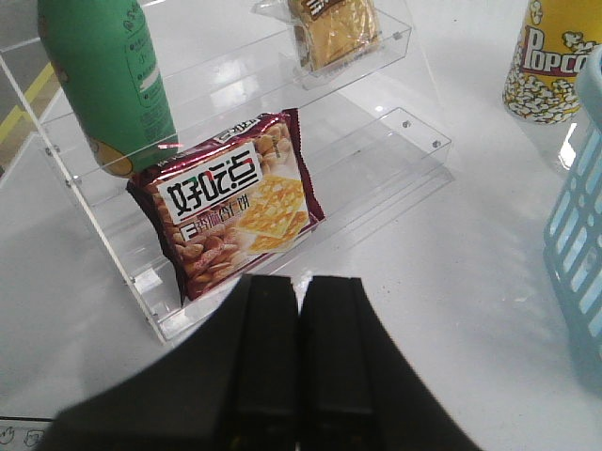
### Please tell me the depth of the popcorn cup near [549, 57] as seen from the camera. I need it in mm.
494mm

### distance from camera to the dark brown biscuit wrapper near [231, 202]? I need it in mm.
362mm

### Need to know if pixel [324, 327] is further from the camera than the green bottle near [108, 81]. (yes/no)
no

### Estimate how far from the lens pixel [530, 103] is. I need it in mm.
545mm

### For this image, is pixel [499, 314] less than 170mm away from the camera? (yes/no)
no

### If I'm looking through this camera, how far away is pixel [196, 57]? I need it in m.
0.672m

